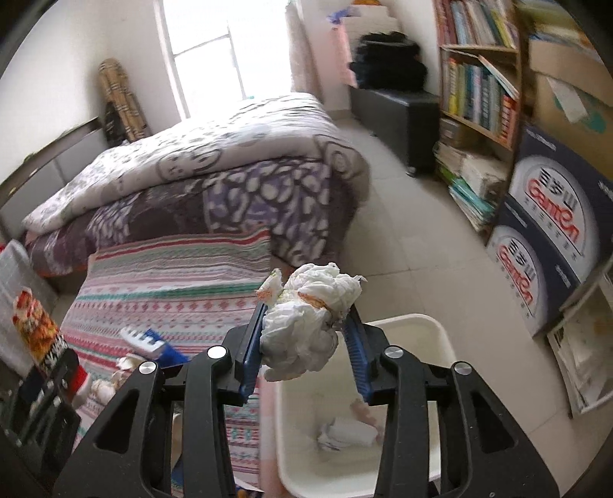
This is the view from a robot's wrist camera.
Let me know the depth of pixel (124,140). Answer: 1674 millimetres
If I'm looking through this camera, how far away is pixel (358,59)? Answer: 1214 millimetres
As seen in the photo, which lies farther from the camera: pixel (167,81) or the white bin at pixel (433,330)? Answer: pixel (167,81)
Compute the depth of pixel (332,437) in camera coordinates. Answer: 340 millimetres
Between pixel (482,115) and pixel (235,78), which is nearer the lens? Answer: pixel (482,115)
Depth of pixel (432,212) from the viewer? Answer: 853 millimetres
